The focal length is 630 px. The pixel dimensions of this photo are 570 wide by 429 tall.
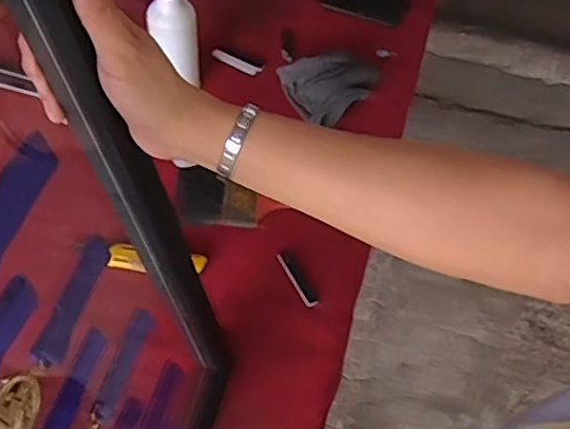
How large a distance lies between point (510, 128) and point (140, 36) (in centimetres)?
184.3

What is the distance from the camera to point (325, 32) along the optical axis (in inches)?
43.64

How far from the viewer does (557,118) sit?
203.3 cm

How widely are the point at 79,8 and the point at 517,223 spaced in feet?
0.929

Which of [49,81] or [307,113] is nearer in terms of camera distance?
[49,81]

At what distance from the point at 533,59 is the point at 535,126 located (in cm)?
25.7

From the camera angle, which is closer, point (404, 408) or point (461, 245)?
point (461, 245)

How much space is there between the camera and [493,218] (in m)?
0.386

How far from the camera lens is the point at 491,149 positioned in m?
2.012

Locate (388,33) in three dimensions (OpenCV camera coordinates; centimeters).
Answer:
(18.1, -31.5, 109.0)

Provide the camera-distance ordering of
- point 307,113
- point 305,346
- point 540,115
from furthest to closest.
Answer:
point 540,115
point 307,113
point 305,346

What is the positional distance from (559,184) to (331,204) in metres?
0.140

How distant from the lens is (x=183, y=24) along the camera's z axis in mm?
886

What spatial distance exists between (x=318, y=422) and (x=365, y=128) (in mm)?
474

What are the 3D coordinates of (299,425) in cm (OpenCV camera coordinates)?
(1.6, 23.6, 70.8)

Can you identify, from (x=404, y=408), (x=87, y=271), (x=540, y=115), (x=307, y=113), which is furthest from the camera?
(x=540, y=115)

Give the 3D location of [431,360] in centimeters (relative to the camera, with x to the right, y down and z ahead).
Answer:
(35.9, 35.8, 154.3)

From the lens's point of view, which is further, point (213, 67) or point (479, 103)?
point (479, 103)

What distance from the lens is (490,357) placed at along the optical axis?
1.553 m

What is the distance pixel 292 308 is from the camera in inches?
30.92

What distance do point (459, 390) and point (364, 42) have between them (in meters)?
0.869

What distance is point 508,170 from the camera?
385 mm

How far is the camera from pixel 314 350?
76.1cm
